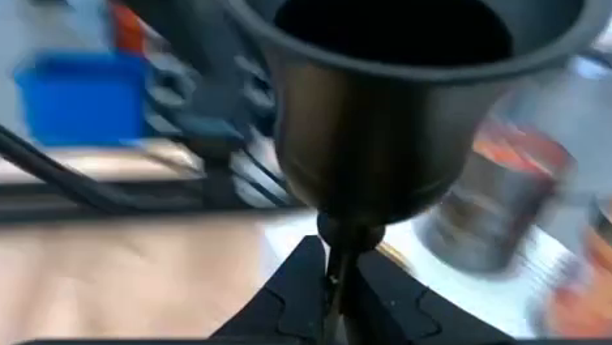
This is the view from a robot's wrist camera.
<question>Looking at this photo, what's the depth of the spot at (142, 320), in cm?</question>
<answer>Around 38.5cm.</answer>
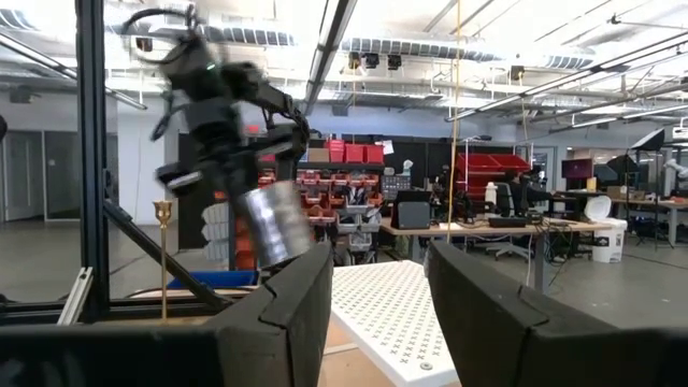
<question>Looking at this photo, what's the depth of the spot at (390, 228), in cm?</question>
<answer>Around 239.6cm.</answer>
